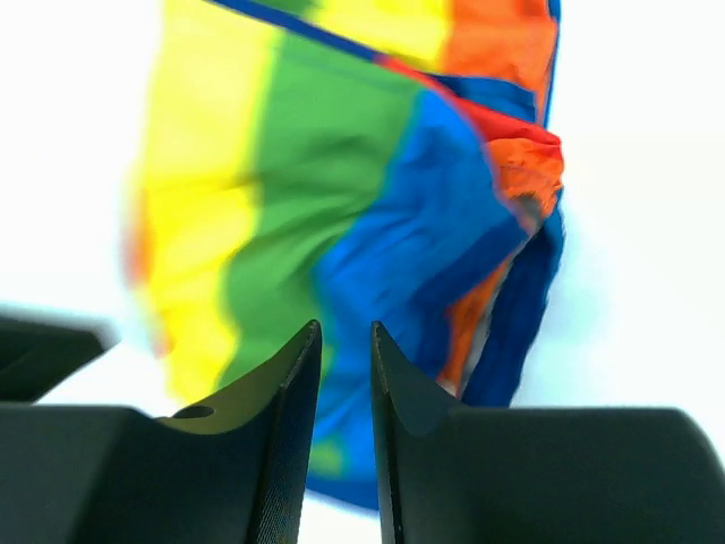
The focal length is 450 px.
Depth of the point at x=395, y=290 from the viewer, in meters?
Roughly 0.236 m.
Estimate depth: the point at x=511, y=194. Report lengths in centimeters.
Estimated at 21.8 cm.
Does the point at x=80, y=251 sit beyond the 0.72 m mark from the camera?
No.
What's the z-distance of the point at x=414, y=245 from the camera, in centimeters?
Estimated at 23.1 cm.
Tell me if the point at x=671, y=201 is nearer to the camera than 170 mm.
No.
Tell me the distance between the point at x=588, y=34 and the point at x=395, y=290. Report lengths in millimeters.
Around 153 mm, point to point.
